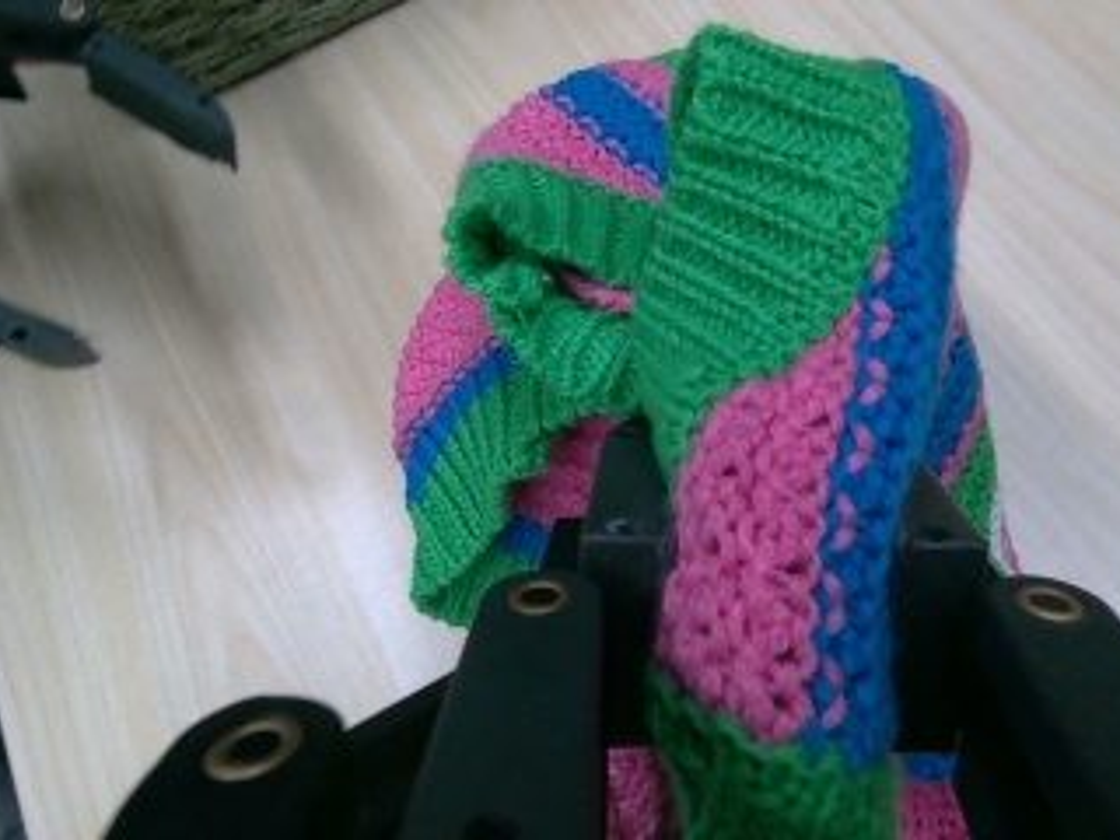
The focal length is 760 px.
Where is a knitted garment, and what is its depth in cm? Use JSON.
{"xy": [698, 232], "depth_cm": 8.6}
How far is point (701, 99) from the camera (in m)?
0.09
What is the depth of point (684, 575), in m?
0.07
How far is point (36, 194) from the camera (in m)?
0.30
